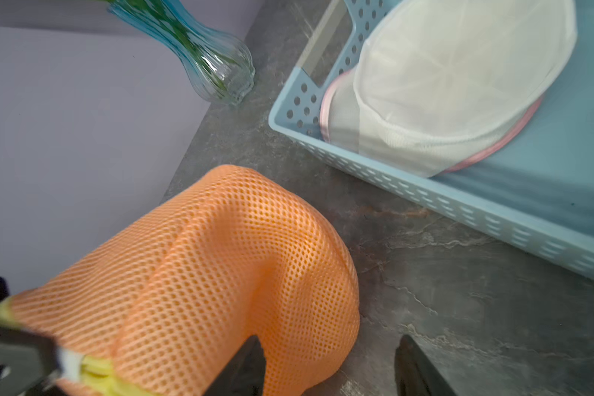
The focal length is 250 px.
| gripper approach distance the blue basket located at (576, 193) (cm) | 9.5 |
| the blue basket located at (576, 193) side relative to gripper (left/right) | right |
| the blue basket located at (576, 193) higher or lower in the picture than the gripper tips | higher |
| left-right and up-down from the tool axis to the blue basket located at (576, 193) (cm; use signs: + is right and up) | (16.9, 2.0) |
